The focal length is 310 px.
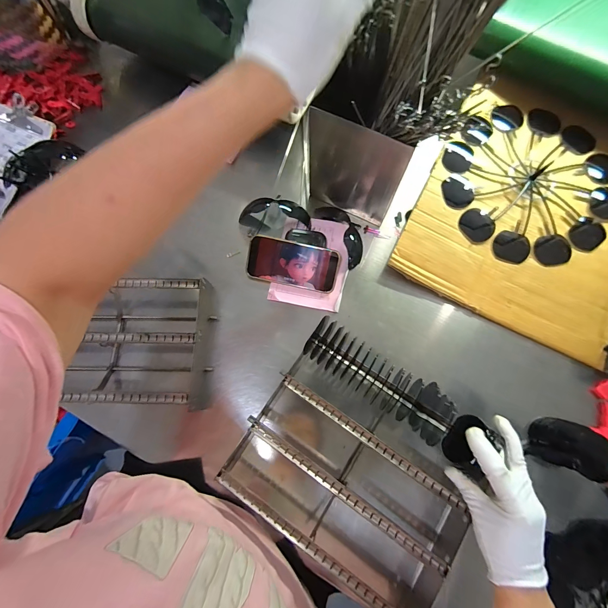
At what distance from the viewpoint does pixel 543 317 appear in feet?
1.69

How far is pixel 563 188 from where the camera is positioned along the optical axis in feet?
1.84

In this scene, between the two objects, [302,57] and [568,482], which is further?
[568,482]

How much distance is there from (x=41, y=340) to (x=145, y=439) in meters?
0.38

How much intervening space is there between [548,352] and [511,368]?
0.07 m

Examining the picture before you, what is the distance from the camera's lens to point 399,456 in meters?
0.42

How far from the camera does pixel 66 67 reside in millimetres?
682

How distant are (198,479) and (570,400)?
60.4 centimetres

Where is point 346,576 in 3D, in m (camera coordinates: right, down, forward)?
(0.053, 0.339, 0.380)

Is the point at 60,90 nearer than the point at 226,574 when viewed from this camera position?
No

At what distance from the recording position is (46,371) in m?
0.21

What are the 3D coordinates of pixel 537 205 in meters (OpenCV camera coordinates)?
(0.426, -0.180, 0.558)

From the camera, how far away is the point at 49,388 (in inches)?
8.63

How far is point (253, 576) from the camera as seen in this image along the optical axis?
0.30m

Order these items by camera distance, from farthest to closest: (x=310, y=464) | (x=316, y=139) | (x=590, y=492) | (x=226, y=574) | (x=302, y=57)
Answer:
1. (x=316, y=139)
2. (x=590, y=492)
3. (x=310, y=464)
4. (x=226, y=574)
5. (x=302, y=57)

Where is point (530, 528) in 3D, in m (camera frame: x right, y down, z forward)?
(0.235, 0.233, 0.318)

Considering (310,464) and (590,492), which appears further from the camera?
(590,492)

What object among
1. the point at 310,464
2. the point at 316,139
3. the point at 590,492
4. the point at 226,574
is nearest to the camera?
the point at 226,574

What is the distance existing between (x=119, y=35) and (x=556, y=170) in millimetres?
927

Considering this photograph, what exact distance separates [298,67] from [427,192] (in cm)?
42.1

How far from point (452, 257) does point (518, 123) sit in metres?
0.31

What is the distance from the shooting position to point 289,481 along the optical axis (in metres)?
0.50

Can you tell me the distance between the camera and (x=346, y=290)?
1.787ft
